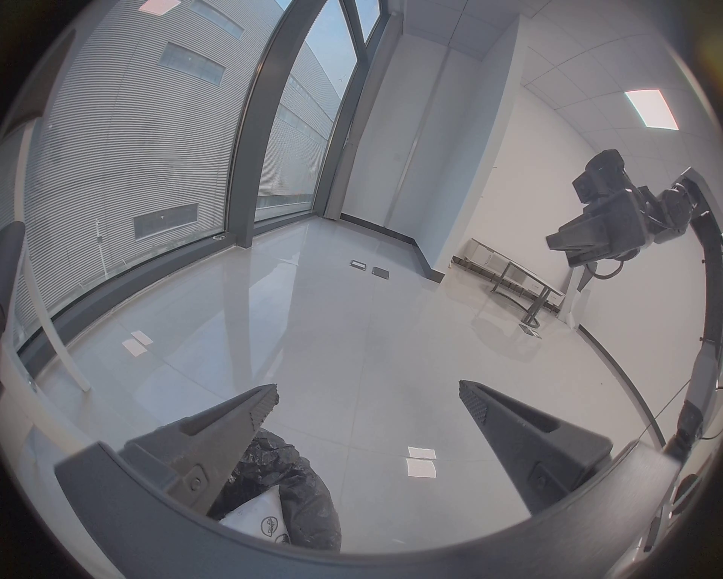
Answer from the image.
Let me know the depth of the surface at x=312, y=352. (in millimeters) 666 millimeters.
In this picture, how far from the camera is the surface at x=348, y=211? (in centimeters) 232.4 centimeters.
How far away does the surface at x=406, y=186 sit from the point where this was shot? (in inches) 84.0 inches.
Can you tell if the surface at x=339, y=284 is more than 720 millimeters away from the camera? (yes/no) Yes.
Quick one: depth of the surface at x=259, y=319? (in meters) 0.697 meters.
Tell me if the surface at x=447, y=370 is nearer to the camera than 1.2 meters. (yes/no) Yes.
